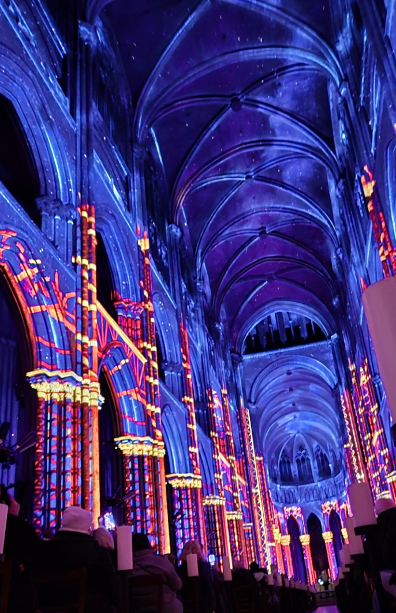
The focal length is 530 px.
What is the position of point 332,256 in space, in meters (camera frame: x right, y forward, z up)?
(6.28, 24.91, 2.29)

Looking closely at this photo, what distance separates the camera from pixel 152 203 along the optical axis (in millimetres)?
16498

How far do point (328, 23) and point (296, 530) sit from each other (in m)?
33.6

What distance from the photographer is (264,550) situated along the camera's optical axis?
27.1 m

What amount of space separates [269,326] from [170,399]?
1971 centimetres

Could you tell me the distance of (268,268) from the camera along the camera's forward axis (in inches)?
1073

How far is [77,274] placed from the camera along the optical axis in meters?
9.06

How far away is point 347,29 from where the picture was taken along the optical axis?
13149 millimetres

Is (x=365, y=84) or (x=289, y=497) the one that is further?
(x=289, y=497)

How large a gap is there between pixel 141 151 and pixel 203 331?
8230mm

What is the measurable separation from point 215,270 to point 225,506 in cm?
1123

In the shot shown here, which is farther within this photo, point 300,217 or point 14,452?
point 300,217

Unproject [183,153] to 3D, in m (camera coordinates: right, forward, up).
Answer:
(-0.47, 18.61, 5.16)

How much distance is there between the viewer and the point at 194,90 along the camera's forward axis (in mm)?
16783

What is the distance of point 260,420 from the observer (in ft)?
117

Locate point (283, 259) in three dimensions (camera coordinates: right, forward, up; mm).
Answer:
(4227, 26289, 2258)

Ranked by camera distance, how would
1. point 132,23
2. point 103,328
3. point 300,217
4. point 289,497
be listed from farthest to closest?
point 289,497 > point 300,217 > point 132,23 > point 103,328

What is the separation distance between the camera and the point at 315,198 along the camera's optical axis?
21.8 meters

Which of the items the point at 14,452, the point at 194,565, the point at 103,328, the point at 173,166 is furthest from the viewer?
the point at 173,166

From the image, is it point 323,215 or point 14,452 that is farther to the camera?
point 323,215

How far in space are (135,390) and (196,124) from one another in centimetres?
1037

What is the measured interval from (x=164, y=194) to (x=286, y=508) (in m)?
28.0

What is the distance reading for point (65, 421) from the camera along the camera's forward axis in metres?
7.82
